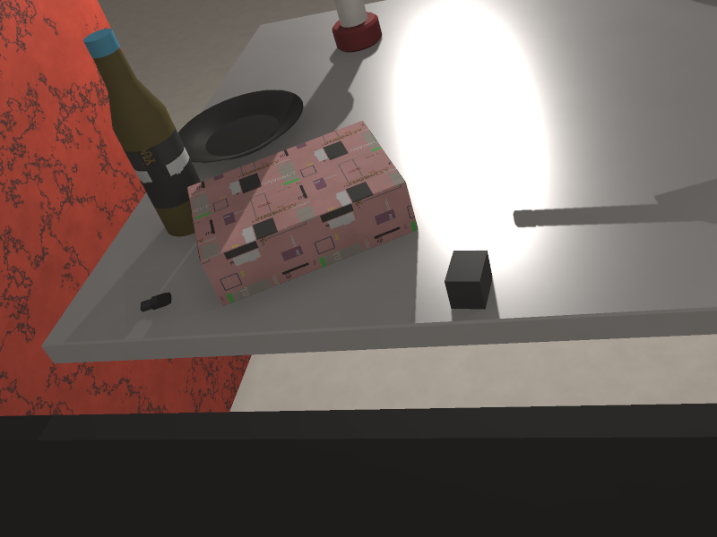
Relative to the camera, the block at (469,279) sits at a depth of 60.3 cm.
Relative to the camera, the bottle at (146,135) sits at a depth of 75.5 cm.
Relative to the camera, the plate at (240,125) sits at a depth of 101.1 cm.
